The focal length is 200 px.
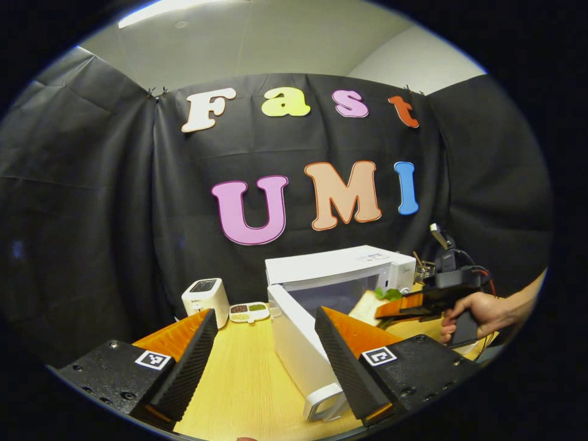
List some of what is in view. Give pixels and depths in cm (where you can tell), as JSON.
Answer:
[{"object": "white toaster", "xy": [204, 297], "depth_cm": 50.2}, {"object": "wooden table", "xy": [244, 386]}, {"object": "white microwave", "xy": [342, 269], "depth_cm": 47.6}]

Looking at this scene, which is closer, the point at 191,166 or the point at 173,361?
the point at 173,361

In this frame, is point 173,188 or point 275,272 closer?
point 275,272

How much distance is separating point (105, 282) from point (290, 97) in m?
1.182

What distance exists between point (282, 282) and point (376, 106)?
110.9 cm

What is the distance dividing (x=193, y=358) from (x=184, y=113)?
1056 millimetres

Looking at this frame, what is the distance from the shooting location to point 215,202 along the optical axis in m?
0.744

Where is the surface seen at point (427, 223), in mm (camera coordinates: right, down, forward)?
(747, 12, 899)

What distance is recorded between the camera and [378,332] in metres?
0.101

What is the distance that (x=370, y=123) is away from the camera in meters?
0.848

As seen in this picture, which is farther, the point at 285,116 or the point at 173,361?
the point at 285,116

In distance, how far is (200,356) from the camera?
8.1cm

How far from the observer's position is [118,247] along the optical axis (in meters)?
0.466

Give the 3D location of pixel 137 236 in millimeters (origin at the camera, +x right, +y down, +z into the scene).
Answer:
(-588, 68, 567)

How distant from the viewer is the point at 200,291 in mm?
539

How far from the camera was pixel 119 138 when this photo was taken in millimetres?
474

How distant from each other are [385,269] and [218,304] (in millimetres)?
521

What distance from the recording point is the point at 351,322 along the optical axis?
120 mm
